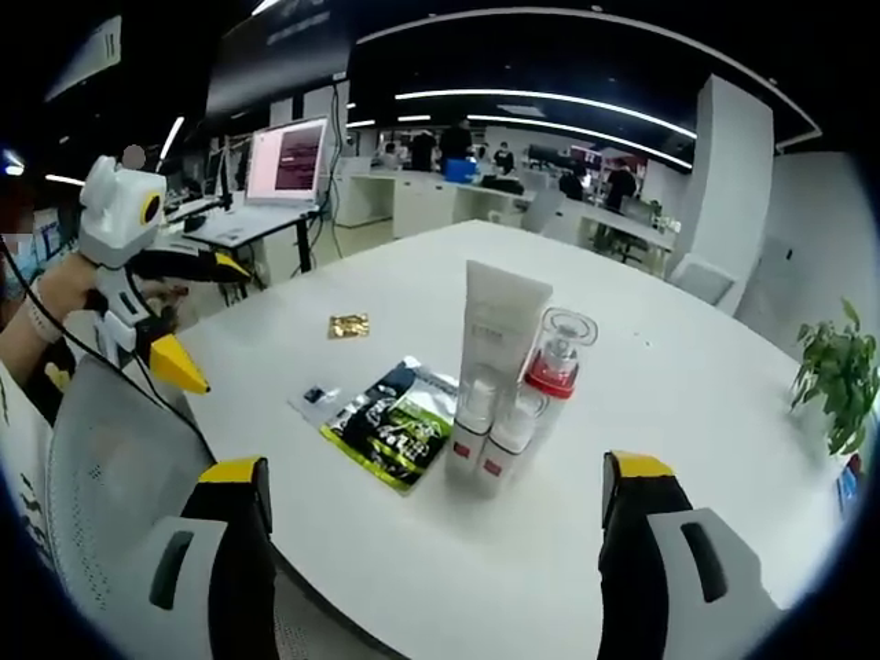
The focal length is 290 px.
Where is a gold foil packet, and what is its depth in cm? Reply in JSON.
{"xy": [345, 326], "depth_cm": 45.4}
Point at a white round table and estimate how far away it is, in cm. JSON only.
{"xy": [660, 399], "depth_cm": 34.3}
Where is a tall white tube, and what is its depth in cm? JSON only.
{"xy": [497, 336], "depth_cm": 20.2}
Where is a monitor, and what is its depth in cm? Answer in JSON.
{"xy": [289, 162], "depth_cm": 60.3}
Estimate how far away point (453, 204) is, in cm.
251.1
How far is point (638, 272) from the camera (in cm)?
86.4
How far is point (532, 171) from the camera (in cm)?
295.6
